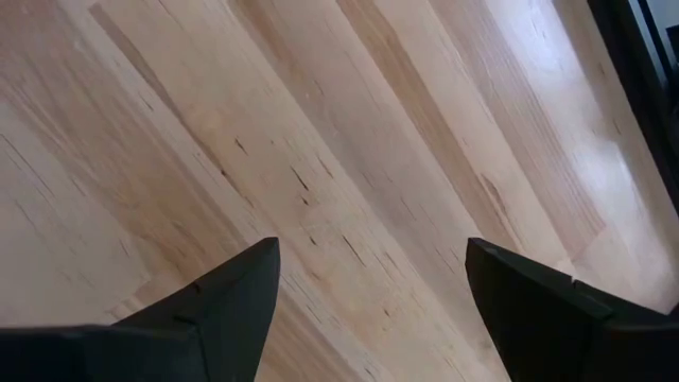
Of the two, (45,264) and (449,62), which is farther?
(449,62)

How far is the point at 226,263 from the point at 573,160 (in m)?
0.22

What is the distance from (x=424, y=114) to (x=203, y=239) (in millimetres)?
125

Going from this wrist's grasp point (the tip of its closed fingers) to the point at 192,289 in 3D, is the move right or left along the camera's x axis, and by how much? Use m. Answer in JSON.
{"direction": "left", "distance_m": 0.042}

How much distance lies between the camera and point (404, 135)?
6.98 inches

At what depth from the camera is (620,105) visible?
0.23m

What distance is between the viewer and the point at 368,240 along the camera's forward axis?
0.17 meters

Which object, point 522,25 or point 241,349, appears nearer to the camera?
point 241,349

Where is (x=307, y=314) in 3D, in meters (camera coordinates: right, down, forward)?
(-0.019, 0.060, 0.168)

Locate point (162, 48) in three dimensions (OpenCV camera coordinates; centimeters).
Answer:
(-7.5, -5.9, 13.9)

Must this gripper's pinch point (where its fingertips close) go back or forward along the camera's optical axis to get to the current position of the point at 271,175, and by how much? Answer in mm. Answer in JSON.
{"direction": "forward", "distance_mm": 48}

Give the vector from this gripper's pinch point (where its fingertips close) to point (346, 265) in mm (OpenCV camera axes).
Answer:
(-10, 19, 63)

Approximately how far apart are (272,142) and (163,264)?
0.07 metres

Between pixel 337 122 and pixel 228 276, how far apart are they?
105mm

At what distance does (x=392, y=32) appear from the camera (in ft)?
0.56

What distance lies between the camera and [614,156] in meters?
0.23

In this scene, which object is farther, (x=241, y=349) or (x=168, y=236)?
(x=168, y=236)

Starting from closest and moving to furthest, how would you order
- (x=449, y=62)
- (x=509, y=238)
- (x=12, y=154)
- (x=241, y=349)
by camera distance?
(x=241, y=349) < (x=12, y=154) < (x=449, y=62) < (x=509, y=238)

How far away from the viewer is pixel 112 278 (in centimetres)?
14.0

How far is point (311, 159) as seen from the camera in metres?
0.16

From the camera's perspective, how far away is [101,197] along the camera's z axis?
0.14 meters

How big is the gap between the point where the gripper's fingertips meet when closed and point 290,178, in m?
0.07

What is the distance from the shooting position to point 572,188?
21.9cm

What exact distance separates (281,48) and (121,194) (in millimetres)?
92

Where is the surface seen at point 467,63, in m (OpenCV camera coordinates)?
(0.066, -0.070, 0.186)

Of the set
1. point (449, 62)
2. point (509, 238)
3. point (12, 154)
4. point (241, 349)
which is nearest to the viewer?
point (241, 349)

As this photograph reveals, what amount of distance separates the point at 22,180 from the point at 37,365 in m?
0.13
